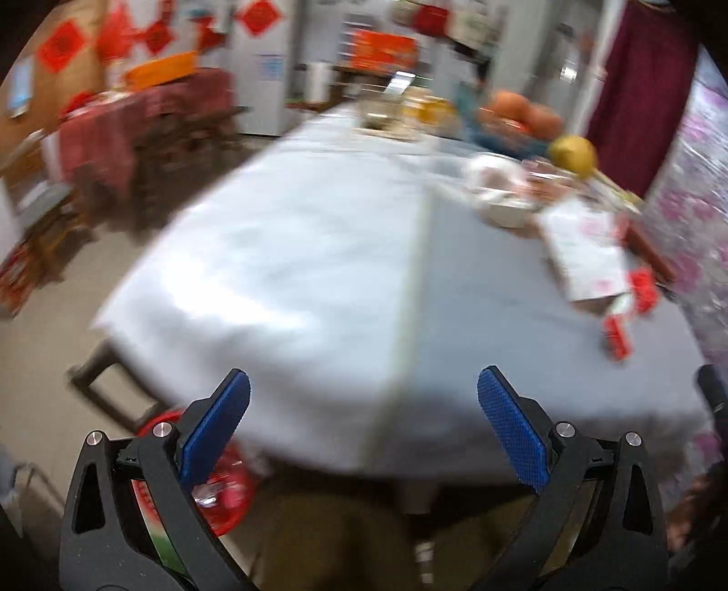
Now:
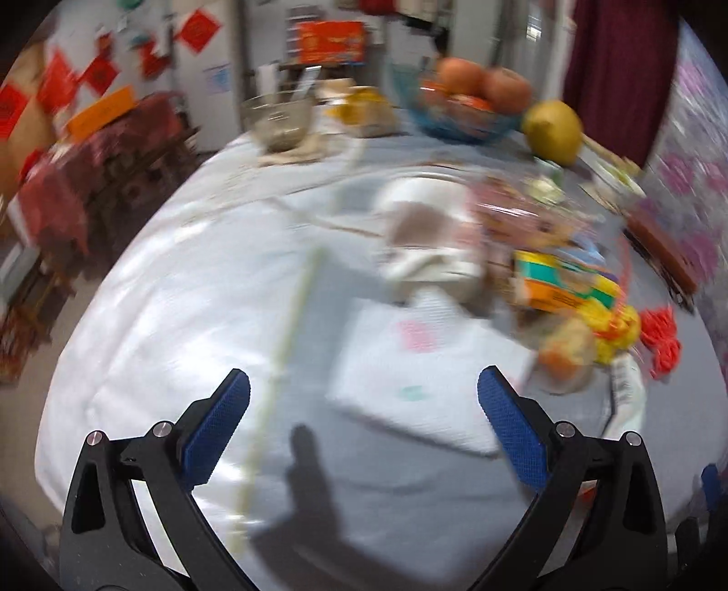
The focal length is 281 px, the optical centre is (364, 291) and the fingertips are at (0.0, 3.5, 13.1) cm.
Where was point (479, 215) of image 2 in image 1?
[529, 182]
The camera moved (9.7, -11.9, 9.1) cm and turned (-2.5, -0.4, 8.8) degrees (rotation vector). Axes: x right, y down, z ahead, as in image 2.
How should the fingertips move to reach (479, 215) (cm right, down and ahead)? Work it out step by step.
Same point in image 1: (529, 182)
Lens distortion: too large to triangulate
Estimated depth ≈ 17.7 cm
Right of the camera ≈ 7.9 cm
Down from the camera ≈ -5.3 cm
Offset = (right, down, depth) − fingertips = (7.9, -5.3, 17.7) − (0.0, 3.5, 13.1) = (7.9, -8.8, 4.6) cm
Would closing now pinch that exact spot? no
